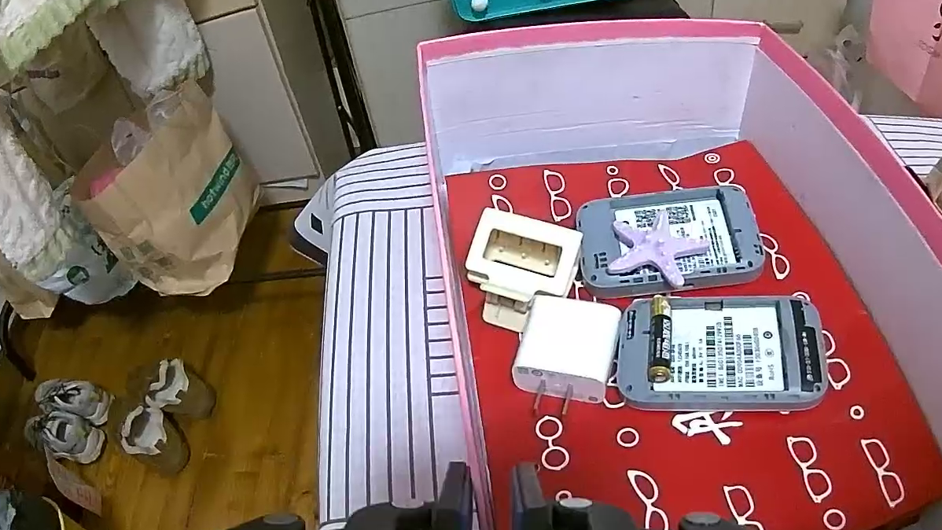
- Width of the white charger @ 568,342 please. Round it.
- about 4 centimetres
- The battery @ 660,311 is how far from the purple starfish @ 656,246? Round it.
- about 3 centimetres
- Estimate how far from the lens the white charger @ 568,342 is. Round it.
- about 26 centimetres
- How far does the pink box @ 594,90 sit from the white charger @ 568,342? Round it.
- about 16 centimetres
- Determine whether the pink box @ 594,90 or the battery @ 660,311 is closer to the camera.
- the battery
